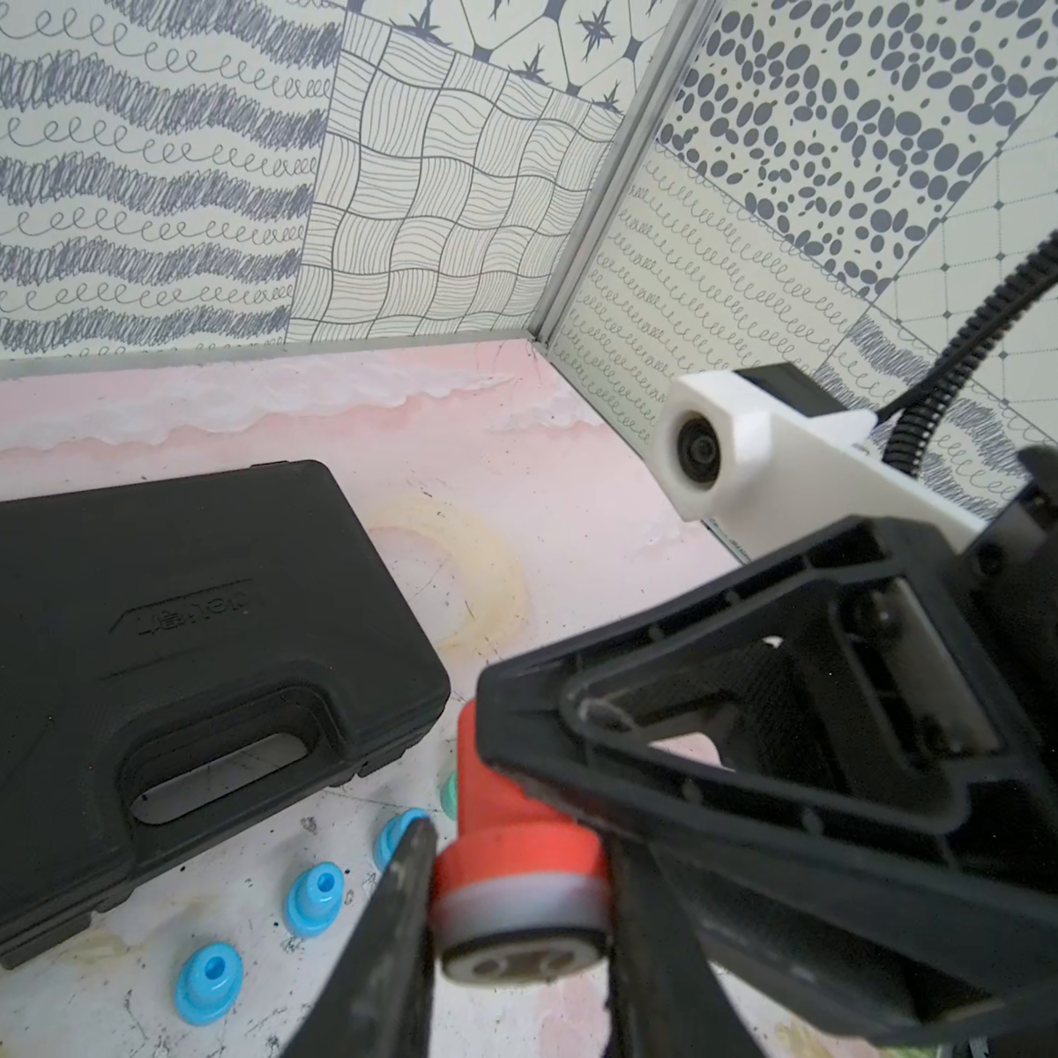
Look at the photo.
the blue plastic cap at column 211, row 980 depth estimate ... 24.2 centimetres
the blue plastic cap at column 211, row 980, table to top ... 3.8 centimetres
